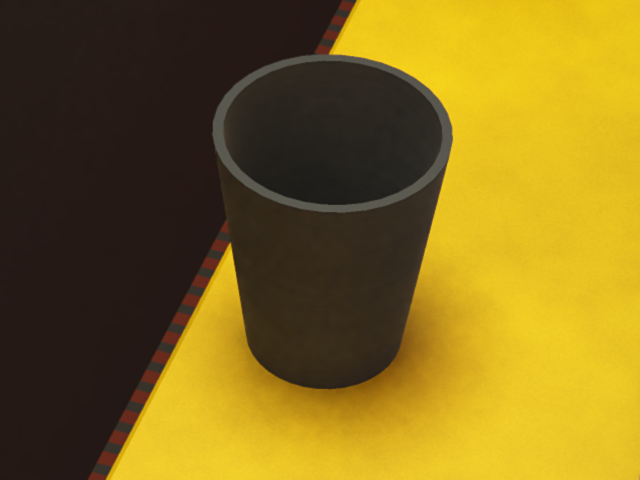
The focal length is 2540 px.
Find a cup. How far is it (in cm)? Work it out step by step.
Location: (320, 257)
Edges: (319, 55), (372, 377)
Apparent size = √((372 − 319)² + (377 − 55)²) = 326 px
True size ≈ 9.9 cm
Depth = focal length × true size ÷ apparent size = 2540 × 9.9 ÷ 326 = 77.1 cm
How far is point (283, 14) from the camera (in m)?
2.103
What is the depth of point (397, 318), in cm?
75.8
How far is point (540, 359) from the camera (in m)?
0.781
